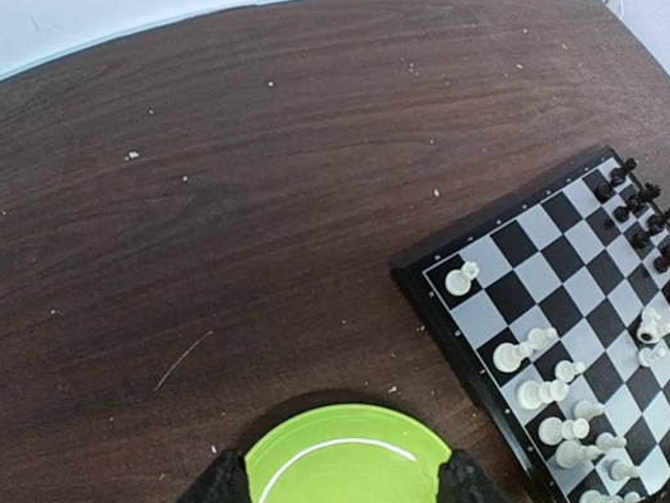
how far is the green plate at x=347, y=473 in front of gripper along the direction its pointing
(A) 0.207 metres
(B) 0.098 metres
B
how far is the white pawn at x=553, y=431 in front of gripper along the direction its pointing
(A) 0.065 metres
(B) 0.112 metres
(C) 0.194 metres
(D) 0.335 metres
B
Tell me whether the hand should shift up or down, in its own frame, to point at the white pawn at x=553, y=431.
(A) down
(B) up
A
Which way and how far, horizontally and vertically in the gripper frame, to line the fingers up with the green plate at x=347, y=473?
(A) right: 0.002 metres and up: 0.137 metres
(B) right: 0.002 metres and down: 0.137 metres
B
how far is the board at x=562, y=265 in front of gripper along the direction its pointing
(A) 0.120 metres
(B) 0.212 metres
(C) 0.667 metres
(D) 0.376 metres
B
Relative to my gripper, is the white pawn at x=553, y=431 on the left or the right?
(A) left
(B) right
B
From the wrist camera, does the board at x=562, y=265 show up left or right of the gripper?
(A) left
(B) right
B
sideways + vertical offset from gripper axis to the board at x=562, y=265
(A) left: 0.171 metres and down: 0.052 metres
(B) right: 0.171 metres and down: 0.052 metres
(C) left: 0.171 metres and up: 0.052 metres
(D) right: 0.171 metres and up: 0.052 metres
B
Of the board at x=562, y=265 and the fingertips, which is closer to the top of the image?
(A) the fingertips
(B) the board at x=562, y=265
B
